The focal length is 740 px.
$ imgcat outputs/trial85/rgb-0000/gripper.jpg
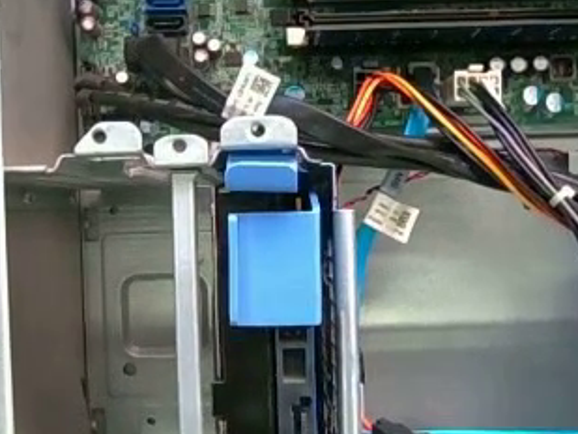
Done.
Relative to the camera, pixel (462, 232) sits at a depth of 0.329 m.
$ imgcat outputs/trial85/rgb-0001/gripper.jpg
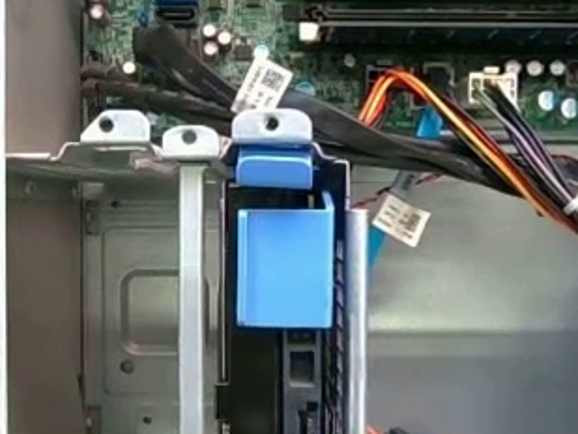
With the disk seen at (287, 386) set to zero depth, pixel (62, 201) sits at 0.113 m.
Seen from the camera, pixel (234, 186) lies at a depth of 0.166 m.
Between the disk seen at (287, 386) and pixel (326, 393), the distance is 0.011 m.
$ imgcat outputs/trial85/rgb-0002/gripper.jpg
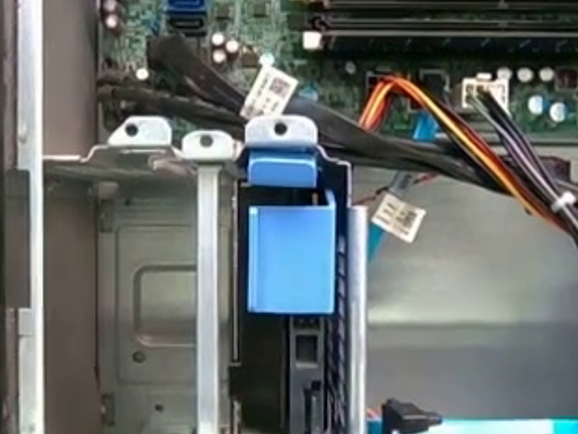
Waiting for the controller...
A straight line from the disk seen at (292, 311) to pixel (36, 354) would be 0.061 m long.
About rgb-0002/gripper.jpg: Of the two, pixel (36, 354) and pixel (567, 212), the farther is pixel (567, 212).
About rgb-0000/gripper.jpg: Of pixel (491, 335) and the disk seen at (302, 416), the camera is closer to the disk seen at (302, 416).
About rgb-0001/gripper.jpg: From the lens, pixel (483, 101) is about 0.274 m away.
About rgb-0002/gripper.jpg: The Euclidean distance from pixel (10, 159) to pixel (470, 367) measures 0.242 m.
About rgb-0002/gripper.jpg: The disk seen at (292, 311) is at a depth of 0.181 m.
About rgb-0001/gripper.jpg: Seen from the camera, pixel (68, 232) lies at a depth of 0.291 m.
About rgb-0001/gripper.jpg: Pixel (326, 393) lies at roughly 0.173 m from the camera.
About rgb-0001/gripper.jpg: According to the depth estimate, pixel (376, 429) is 0.322 m from the camera.
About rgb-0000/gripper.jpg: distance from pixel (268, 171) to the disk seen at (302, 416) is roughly 0.059 m
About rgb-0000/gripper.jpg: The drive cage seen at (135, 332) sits 0.322 m from the camera.
